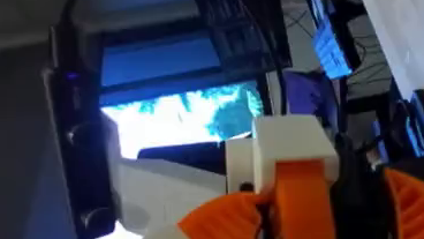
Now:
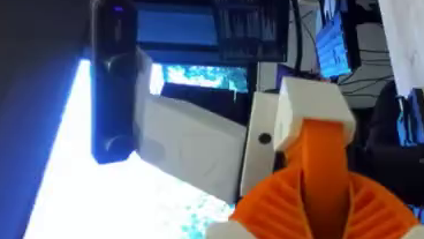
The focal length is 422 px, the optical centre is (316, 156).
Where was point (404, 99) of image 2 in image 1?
[408, 103]
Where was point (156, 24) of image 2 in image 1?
[159, 58]
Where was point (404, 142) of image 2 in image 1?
[418, 149]
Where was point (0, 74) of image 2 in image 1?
[29, 140]
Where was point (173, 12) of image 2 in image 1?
[174, 42]
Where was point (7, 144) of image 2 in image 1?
[49, 206]
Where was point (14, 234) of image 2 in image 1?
out of view
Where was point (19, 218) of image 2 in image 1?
out of view
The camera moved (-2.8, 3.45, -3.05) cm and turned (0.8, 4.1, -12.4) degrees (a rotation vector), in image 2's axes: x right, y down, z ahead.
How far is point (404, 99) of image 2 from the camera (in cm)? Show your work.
In image 1: (408, 103)
Lens distortion: small
Without the rotation = (408, 103) rotated by (-0.8, -4.1, 12.4) degrees = (385, 127)
Disparity in y = 127 - 99 = 28 px
Pixels from centre = 127 - 156 = -29 px
Depth = (focal length * move down - pixels from centre * move ahead) / disparity = (422 * 3.45 - (-29) * (-3.05)) / 28 = (1455.9 - 88.45) / 28 = 1367.45 / 28 = 48.8 cm
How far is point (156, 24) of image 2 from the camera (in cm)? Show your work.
In image 1: (159, 58)
Lens distortion: small
Without the rotation = (159, 58) rotated by (-0.8, -4.1, 12.4) degrees = (150, 26)
Disparity in x = 150 - 156 = -6 px, too small to triangulate
Depth by eye ~ 360.9 cm
